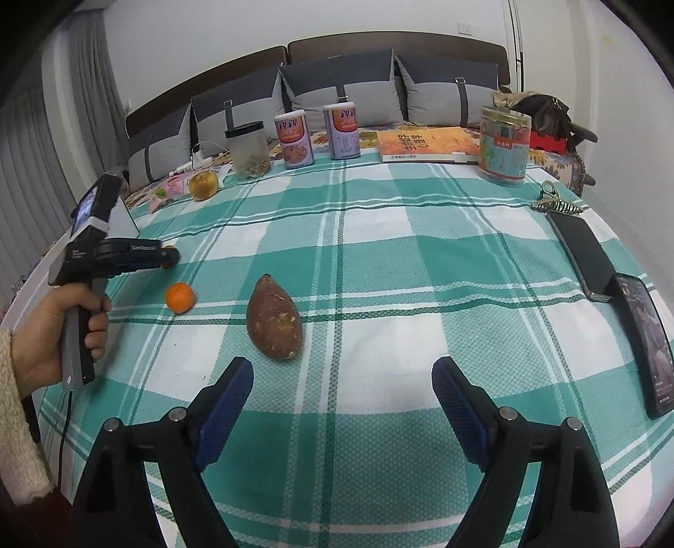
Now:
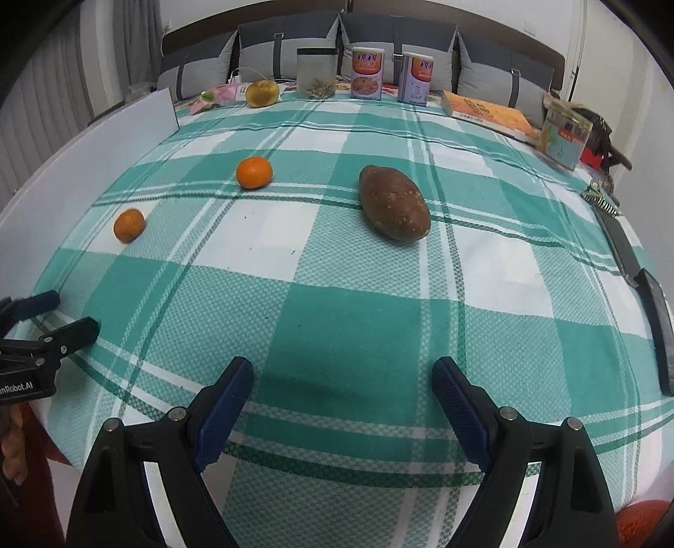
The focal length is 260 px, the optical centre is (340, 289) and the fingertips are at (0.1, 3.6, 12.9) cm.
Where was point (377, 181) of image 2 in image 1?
[251, 307]
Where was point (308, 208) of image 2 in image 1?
[218, 330]
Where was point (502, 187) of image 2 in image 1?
[420, 245]
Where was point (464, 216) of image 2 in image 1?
[359, 306]
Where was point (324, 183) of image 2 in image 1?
[234, 298]
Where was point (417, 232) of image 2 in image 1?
[283, 354]
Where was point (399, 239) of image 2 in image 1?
[276, 359]
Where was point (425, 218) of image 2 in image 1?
[288, 339]
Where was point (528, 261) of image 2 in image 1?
[434, 340]
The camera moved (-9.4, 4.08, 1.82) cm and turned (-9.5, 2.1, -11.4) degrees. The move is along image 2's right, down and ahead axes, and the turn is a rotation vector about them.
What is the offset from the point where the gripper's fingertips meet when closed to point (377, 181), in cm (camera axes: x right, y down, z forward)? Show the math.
Match in image 1: (251, 307)
Lens distortion: small
Without the rotation = (251, 307) rotated by (9.5, -2.1, 11.4) degrees = (242, 245)
Disparity in x = 242 - 377 = -135 px
Pixels from centre = 242 - 340 = -98 px
Depth = (focal length * move right - pixels from centre * move ahead) / disparity = (260 * (-9.4) - (-98) * 1.82) / (-135) = (-2444 - (-178.36)) / (-135) = -2265.64 / (-135) = 16.8 cm
Right of the camera: about 2.5 cm
Down from the camera: about -7.5 cm
From the fingertips = (right, down, depth) - fingertips = (2.5, -7.5, 16.8) - (0.1, 3.6, 12.9) = (2.4, -11.1, 3.9) cm
Between the fingers? no
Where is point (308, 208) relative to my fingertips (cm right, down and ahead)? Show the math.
Match in image 1: (218, 330)
Lens distortion: too large to triangulate
Depth by eye: about 19.1 cm
Right of the camera: about -2.5 cm
Down from the camera: about -6.2 cm
From the fingertips = (right, down, depth) - fingertips = (-2.5, -6.2, 19.1) - (0.1, 3.6, 12.9) = (-2.6, -9.8, 6.2) cm
Between the fingers? no
